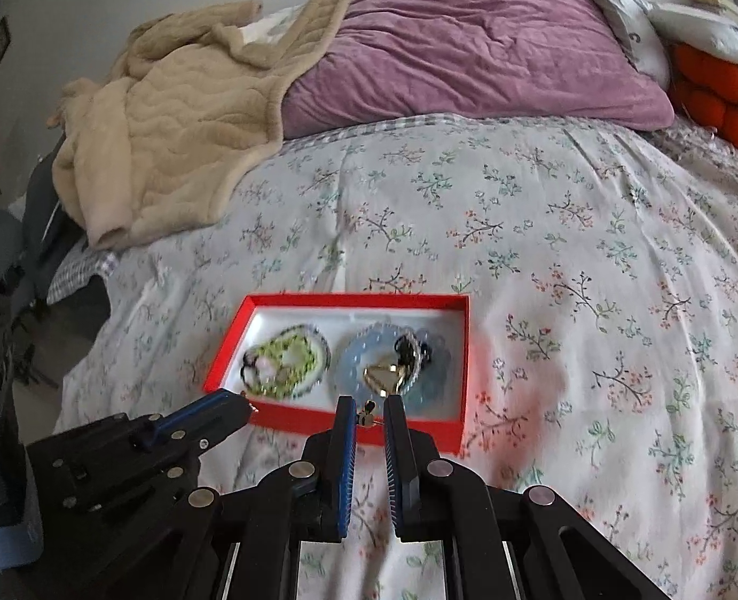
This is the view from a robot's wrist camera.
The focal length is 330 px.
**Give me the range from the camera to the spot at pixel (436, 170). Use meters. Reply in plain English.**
Seen from the camera, the spot at pixel (436, 170) lies at a depth of 0.364 meters.

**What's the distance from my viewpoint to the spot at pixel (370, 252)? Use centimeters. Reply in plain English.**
The estimated depth of the spot at pixel (370, 252) from the camera is 33.9 centimeters.

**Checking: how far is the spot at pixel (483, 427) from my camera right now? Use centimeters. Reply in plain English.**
The range from the camera to the spot at pixel (483, 427) is 20.6 centimeters.

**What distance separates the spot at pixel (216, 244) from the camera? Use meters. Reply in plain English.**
The estimated depth of the spot at pixel (216, 244) from the camera is 0.426 meters.

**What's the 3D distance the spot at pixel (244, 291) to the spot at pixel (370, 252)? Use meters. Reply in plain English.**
The spot at pixel (244, 291) and the spot at pixel (370, 252) are 0.142 meters apart.

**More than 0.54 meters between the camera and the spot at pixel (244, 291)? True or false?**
false

